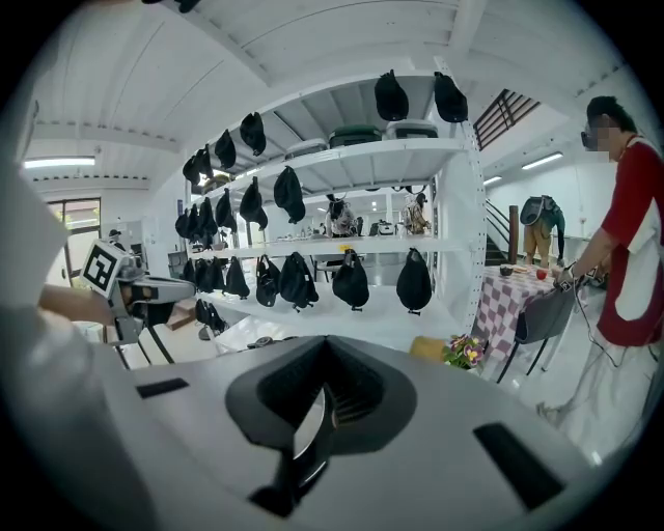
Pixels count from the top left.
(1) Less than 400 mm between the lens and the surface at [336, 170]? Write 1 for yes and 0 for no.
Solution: 0
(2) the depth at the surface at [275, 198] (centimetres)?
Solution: 66.6 cm
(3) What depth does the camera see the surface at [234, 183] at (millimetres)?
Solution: 785 mm
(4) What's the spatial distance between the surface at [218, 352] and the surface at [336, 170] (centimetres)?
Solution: 191.8 cm
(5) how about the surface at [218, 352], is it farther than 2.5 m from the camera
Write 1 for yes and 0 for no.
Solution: 0
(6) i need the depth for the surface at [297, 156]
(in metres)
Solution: 0.872 m
